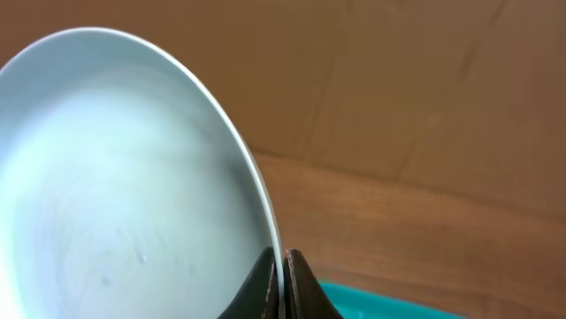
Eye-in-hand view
- depth of the surface at (287, 206)
- 36.3 centimeters.
- Please report the distance between the lens and the surface at (483, 297).
- 31.1 centimeters.
- How far back from the lens is the surface at (452, 285)?
- 31.5 centimeters.
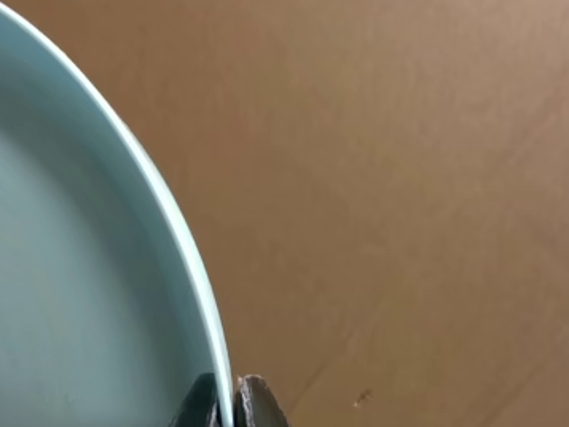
- depth of the surface at (201, 5)
- 41.8 centimeters.
- Please report the distance between the lens and the surface at (5, 289).
- 12.3 centimeters.
- How far back from the lens is the surface at (378, 344)?
- 45.1 centimeters.
